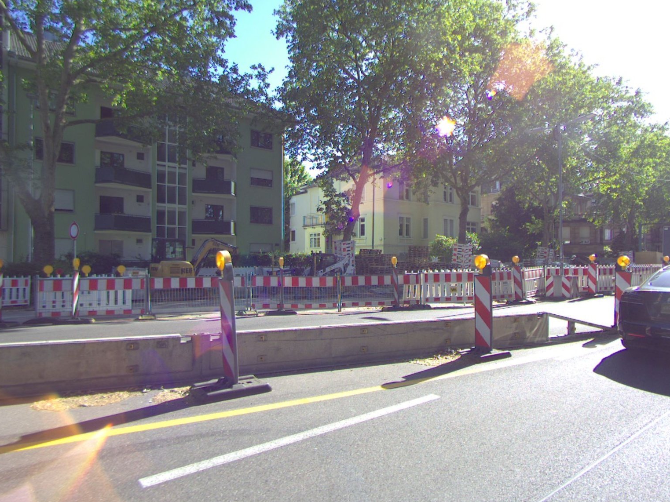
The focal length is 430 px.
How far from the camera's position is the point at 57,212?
24.3m

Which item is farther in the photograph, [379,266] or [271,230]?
[271,230]

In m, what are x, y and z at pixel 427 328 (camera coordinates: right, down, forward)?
(1.42, 1.14, 6.77)

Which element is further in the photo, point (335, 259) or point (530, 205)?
point (530, 205)

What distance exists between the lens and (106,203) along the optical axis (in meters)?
30.7

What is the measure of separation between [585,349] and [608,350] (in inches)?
12.2

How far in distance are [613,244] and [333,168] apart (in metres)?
57.2

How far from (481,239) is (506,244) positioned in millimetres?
2405

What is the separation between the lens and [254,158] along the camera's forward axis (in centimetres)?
3289

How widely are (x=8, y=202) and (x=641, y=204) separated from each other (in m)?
60.9

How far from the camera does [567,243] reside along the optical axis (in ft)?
208

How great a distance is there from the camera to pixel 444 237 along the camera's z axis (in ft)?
136

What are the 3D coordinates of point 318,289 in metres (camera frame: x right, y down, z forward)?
(-0.75, 1.62, 18.71)

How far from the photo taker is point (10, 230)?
2286cm

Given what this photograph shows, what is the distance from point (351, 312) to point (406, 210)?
34831 millimetres

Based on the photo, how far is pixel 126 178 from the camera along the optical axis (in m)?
26.3

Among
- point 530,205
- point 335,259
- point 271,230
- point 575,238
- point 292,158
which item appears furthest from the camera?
point 575,238

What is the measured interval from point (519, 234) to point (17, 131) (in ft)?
146

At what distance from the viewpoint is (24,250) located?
2092 centimetres

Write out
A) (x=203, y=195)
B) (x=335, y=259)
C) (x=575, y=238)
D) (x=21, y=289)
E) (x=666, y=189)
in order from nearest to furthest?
(x=21, y=289) < (x=335, y=259) < (x=203, y=195) < (x=666, y=189) < (x=575, y=238)

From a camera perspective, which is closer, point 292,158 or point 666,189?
point 292,158

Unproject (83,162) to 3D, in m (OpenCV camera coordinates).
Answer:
(-15.19, -5.15, 25.30)

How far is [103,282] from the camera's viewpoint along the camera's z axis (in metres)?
10.5
